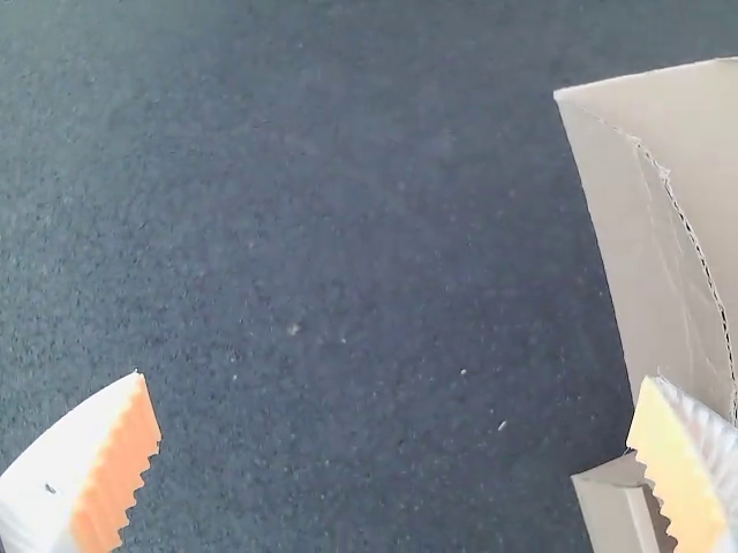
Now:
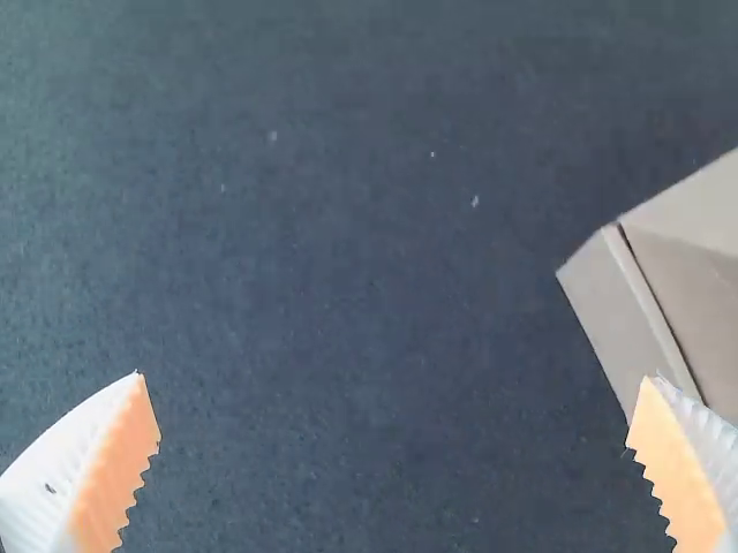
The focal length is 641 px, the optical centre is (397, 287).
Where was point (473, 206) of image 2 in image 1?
[499, 427]
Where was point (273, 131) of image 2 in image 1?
[292, 317]
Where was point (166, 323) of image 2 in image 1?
[170, 502]
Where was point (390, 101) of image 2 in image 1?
[423, 298]
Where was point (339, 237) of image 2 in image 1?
[355, 447]
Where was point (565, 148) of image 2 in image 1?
[605, 365]
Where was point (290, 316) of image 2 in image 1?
[297, 518]
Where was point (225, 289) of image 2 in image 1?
[232, 481]
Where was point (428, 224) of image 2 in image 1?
[450, 442]
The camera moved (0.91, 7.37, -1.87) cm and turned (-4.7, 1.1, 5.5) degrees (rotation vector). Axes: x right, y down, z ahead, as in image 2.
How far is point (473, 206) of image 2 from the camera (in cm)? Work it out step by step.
In image 1: (499, 427)
Lens distortion: small
Without the rotation = (499, 427) rotated by (4.7, -1.1, -5.5) degrees = (495, 363)
Shift in y = 363 - 206 = 157 px
Pixels from centre = 363 - 287 = 76 px
Depth = (focal length * move down - pixels from centre * move ahead) / shift = (641 * 7.37 - 76 * (-1.87)) / 157 = (4724.17 - (-142.12)) / 157 = 4866.29 / 157 = 31.0 cm
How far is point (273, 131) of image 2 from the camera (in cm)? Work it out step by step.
In image 1: (292, 317)
Lens distortion: too large to triangulate
Depth by eye ≈ 31.0 cm
